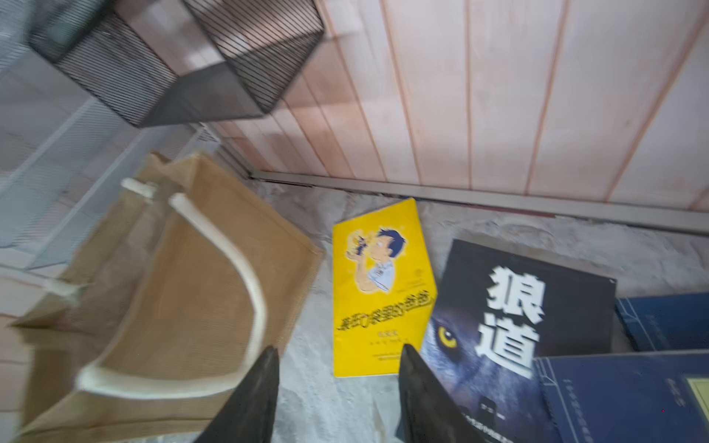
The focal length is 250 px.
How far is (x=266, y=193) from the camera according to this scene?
600 millimetres

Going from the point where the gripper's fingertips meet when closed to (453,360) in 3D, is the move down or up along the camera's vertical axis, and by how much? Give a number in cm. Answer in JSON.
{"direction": "down", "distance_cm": 9.3}

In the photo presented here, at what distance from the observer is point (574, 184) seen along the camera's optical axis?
1.013ft

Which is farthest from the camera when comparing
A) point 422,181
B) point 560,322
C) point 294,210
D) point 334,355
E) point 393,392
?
point 294,210

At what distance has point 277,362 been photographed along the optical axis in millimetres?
90

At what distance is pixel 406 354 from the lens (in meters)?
0.09

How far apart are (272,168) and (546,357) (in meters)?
0.59

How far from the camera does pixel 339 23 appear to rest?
0.941 feet

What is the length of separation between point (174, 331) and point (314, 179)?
1.239 feet

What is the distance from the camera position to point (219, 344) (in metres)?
0.27

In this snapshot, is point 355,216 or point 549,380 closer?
point 549,380

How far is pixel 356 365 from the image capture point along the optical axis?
31.1 centimetres

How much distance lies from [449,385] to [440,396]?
0.794 feet

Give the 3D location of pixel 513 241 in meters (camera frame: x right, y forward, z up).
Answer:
(0.216, 0.310, -0.027)

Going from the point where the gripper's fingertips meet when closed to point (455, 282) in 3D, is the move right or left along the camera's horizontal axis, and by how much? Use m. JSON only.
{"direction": "right", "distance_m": 0.138}

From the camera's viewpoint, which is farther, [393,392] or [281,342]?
[281,342]

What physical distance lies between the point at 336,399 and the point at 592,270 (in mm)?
321

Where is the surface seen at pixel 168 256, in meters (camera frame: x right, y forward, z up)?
(-0.154, 0.222, -0.032)

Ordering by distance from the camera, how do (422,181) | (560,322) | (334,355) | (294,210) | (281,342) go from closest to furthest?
(560,322) → (334,355) → (281,342) → (422,181) → (294,210)

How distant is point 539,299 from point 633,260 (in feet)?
0.32

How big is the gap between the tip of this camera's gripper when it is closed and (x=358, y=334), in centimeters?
25.2

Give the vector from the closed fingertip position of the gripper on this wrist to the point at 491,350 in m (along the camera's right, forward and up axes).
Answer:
(0.158, 0.165, -0.079)

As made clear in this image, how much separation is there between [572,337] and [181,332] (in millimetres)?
374

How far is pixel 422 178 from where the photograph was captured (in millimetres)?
428

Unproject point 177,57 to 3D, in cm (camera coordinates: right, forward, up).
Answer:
(-28.0, 42.5, 25.8)

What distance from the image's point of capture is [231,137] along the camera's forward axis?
59.4cm

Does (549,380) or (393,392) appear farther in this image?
(393,392)
